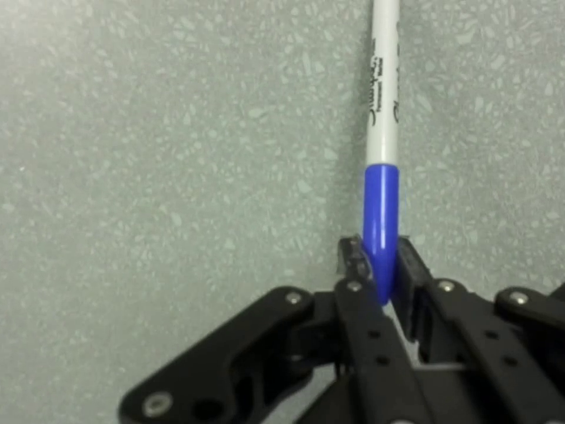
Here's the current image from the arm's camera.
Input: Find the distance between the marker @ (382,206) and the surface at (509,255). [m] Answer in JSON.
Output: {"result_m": 0.10}
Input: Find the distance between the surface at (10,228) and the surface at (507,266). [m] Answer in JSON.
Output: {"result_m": 0.29}
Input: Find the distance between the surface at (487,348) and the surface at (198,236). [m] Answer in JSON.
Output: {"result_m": 0.18}
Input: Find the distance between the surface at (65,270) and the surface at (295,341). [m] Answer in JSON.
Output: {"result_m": 0.21}
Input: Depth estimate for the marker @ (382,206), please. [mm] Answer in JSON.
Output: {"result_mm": 159}
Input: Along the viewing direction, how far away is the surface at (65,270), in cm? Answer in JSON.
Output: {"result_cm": 27}
